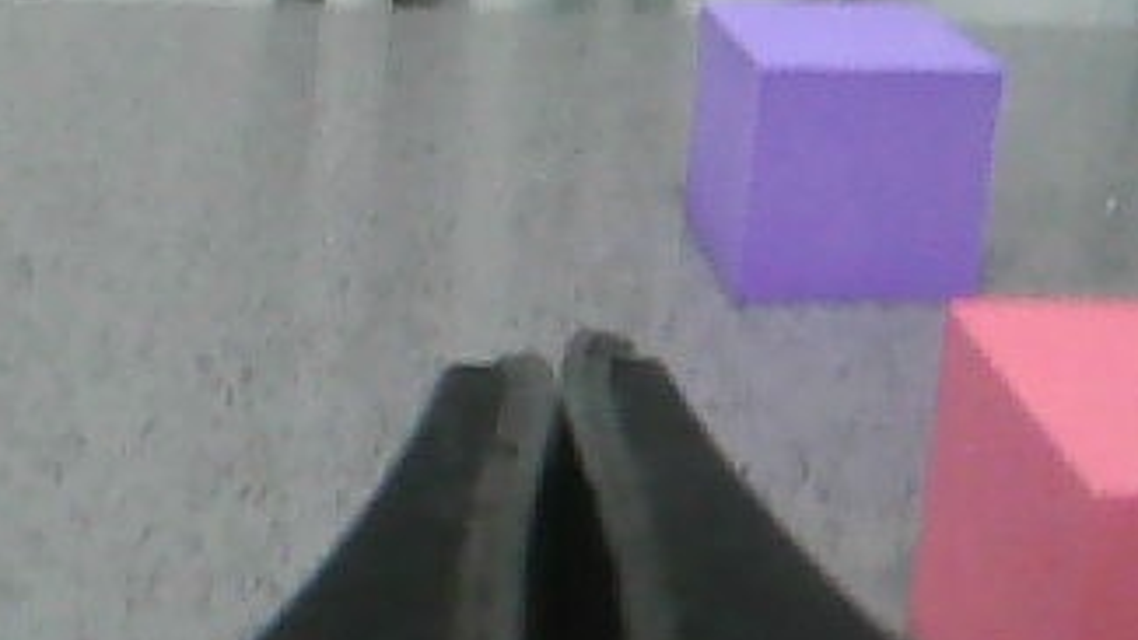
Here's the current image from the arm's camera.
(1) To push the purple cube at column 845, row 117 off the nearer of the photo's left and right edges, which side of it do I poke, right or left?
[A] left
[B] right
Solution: [A] left
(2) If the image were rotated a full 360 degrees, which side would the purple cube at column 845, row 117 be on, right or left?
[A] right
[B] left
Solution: [A] right
